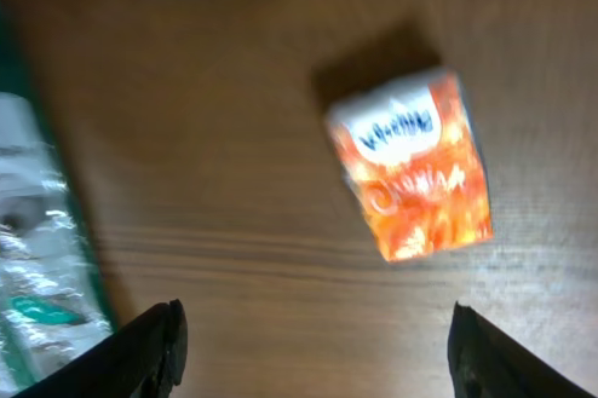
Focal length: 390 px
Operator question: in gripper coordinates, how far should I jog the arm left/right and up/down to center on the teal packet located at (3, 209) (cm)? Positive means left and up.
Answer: [16.0, -2.6]
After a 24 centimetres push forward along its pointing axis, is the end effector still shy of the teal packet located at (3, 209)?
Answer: no
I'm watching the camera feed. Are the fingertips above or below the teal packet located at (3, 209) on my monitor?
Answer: below
